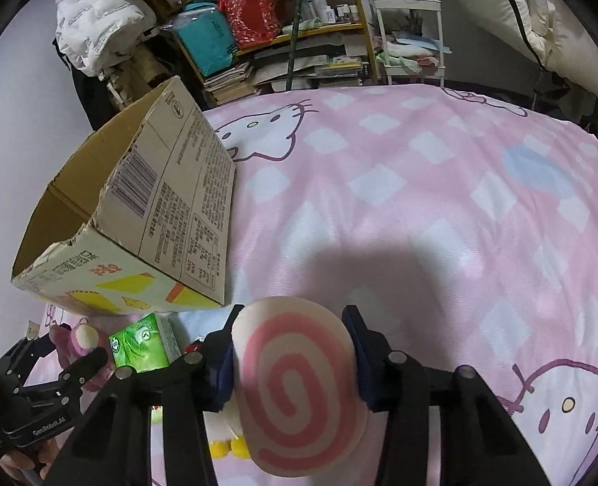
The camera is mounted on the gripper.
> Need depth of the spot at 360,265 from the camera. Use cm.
15.0
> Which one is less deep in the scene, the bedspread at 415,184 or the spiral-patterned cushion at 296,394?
spiral-patterned cushion
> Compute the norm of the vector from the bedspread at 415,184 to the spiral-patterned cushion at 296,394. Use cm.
15.9
